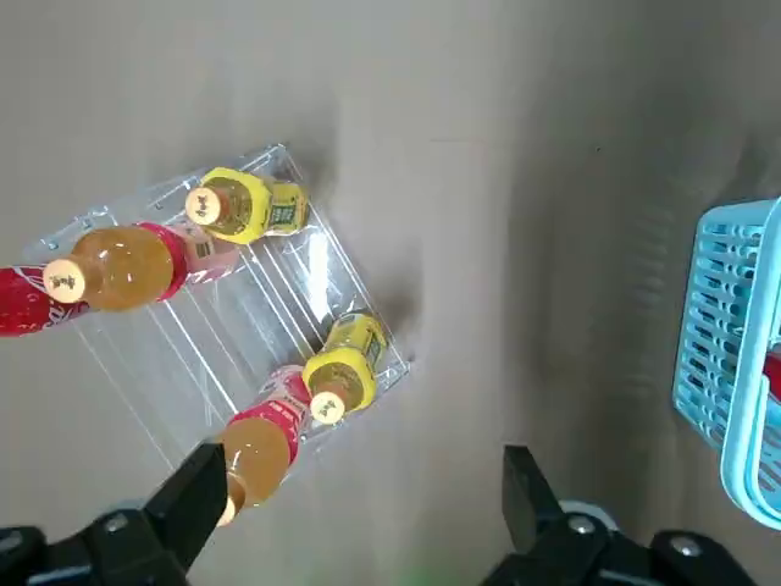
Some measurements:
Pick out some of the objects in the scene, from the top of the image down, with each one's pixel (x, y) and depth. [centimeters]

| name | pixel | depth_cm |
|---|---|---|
| yellow label bottle | [236, 206] | 38.6 |
| orange juice bottle | [112, 269] | 32.7 |
| red soda can | [26, 307] | 33.0 |
| blue plastic basket | [731, 319] | 46.8 |
| clear plastic tray | [184, 365] | 62.7 |
| yellow label bottle | [341, 380] | 41.4 |
| orange juice bottle | [260, 443] | 38.1 |

